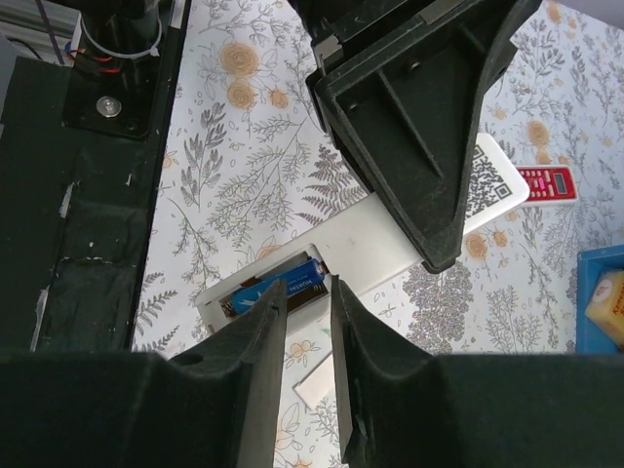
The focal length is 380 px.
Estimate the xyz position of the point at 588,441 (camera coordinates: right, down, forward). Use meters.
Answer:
(0.022, 0.016, 0.030)

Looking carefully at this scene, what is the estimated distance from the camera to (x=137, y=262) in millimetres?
326

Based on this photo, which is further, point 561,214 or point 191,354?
point 561,214

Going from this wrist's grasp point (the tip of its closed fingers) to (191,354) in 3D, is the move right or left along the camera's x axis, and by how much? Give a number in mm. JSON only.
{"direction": "left", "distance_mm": 23}

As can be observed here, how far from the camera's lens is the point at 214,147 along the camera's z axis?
365 mm

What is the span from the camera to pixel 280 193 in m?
0.378

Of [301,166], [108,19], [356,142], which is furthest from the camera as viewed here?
[301,166]

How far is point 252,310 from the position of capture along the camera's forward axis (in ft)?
0.357

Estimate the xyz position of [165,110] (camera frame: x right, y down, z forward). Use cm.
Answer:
(-13.9, -12.0, 35.9)

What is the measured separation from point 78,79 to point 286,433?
36.2 cm

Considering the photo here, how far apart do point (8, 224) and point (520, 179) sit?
35.5 cm

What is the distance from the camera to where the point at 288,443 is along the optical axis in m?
0.333

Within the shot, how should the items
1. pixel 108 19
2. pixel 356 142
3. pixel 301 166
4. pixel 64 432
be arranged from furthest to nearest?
pixel 301 166
pixel 108 19
pixel 356 142
pixel 64 432

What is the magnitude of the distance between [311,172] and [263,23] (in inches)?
6.79

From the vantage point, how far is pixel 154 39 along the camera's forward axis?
0.345 m

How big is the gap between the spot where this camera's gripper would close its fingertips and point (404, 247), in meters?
0.043

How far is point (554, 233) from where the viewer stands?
0.489 m

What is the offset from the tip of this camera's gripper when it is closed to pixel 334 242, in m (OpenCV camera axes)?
(0.011, -0.017, 0.013)

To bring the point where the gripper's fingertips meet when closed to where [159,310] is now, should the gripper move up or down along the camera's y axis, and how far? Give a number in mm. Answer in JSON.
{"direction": "down", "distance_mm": 42}

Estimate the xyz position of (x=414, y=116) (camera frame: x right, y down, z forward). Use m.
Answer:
(0.042, -0.050, 0.156)

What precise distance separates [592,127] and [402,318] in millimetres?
437

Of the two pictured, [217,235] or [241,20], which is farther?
[241,20]

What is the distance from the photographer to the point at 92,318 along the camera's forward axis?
307mm

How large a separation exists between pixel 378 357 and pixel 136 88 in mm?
363

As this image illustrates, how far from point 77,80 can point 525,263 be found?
512mm

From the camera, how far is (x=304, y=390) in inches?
13.66
